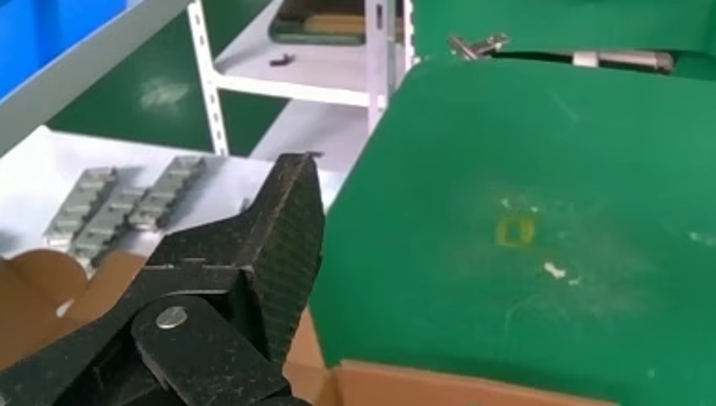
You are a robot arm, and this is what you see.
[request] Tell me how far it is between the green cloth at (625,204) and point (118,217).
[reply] 0.537 meters
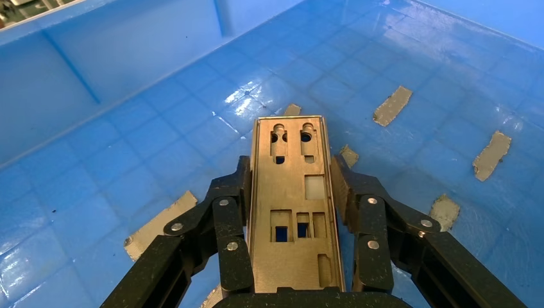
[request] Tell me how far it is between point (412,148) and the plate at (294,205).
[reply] 0.099 meters
